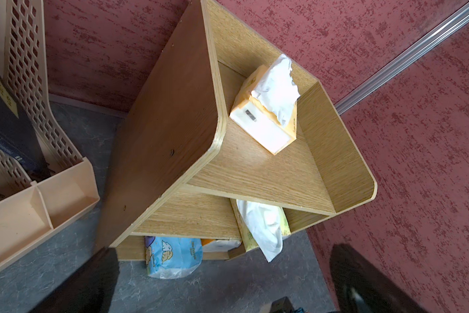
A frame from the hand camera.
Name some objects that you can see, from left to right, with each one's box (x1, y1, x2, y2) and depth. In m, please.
- wooden shelf: [116, 236, 230, 261]; 0.445 m
- wooden shelf: [132, 190, 241, 240]; 0.383 m
- blue plastic package: [145, 237, 202, 279]; 0.439 m
- wooden shelf: [188, 62, 335, 216]; 0.298 m
- tissue box: [230, 65, 297, 155]; 0.330 m
- tissue box: [230, 199, 291, 252]; 0.402 m
- wooden shelf: [284, 208, 330, 234]; 0.446 m

